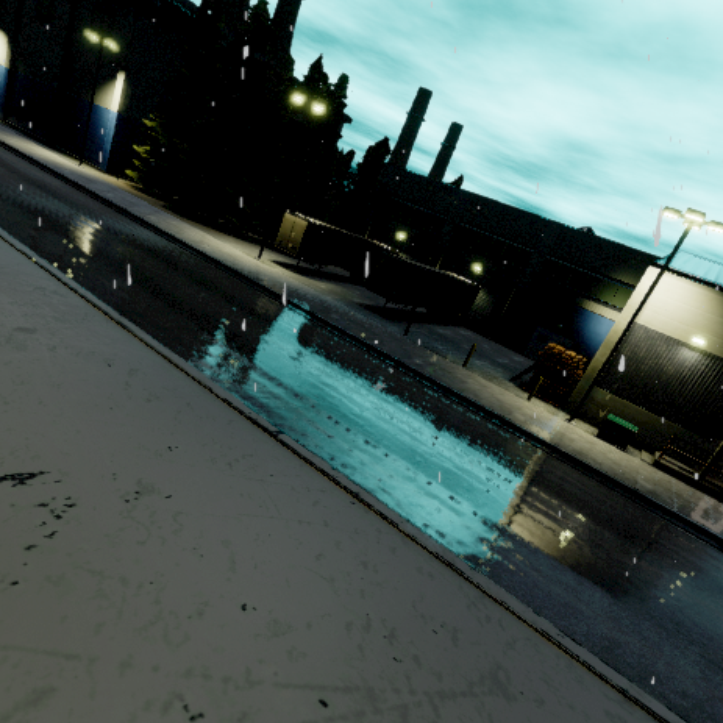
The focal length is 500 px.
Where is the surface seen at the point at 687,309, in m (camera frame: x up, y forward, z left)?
(2.19, 24.06, -14.82)

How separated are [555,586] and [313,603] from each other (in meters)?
10.6

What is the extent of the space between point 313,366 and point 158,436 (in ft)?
52.6

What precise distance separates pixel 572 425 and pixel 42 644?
2503 cm

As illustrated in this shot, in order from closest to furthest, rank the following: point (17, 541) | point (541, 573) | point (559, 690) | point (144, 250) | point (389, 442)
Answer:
point (17, 541) < point (559, 690) < point (541, 573) < point (389, 442) < point (144, 250)

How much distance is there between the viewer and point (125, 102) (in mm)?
45328

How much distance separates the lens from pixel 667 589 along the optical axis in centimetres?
1184

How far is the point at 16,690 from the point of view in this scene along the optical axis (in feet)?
1.90

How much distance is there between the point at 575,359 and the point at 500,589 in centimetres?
2810

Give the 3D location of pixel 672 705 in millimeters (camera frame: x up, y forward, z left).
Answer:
(-5597, 7899, -5021)

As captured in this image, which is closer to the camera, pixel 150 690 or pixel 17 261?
pixel 150 690

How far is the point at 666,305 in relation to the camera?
964 inches

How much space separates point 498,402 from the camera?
22.0 metres

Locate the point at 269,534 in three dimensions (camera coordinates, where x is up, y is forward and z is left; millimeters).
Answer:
(-390, 1073, 208)

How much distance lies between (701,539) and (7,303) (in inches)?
781

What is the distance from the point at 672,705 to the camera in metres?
7.90

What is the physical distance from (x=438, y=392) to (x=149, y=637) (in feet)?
66.0

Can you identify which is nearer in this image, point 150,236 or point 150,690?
point 150,690

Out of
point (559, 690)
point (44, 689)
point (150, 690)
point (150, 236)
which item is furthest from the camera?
point (150, 236)

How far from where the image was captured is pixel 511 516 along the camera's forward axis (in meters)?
12.2

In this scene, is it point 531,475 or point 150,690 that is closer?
point 150,690

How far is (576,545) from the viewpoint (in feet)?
39.8

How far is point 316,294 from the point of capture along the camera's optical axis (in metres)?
29.4
